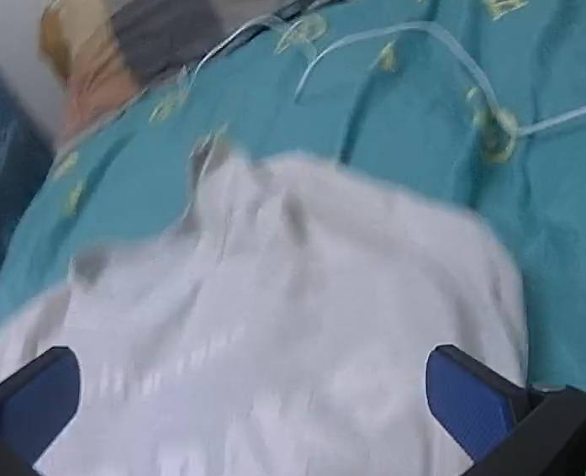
Q: Judging by depth only, is the point at (237, 168) nearer to the viewer than the point at (515, 323)? Reply YES or NO.
A: NO.
Q: Hey, which is nearer the camera, the point at (13, 45) or the point at (146, 457)?
A: point at (146, 457)
Q: Estimate depth: the point at (304, 149). (Unit: mm) Number only.
A: 557
